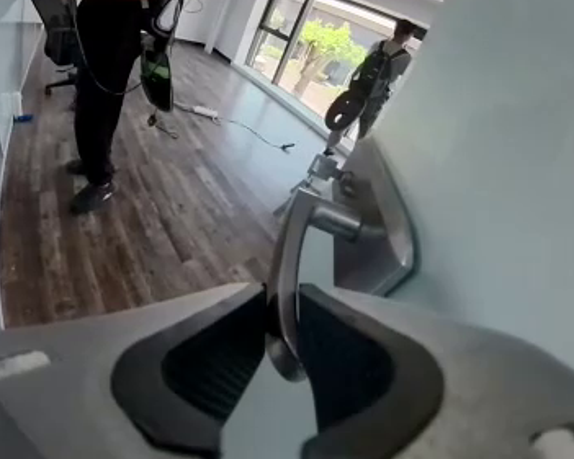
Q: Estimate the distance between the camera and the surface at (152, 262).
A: 1.11 meters
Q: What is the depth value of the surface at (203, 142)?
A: 1.85 meters
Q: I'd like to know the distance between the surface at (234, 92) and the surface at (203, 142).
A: 1.40 meters
